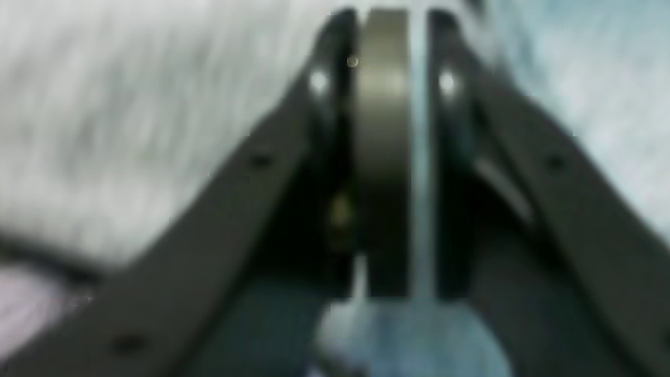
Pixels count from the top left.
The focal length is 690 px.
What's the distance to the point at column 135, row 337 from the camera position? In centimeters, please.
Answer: ~6 cm
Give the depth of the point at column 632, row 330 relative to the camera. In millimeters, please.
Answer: ~58 mm
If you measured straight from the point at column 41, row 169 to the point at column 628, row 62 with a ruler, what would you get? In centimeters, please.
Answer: ~11 cm
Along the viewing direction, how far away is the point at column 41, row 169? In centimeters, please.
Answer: ~13 cm
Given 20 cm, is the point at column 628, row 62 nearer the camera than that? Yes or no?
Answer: Yes
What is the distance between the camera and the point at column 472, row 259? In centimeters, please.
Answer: ~10 cm
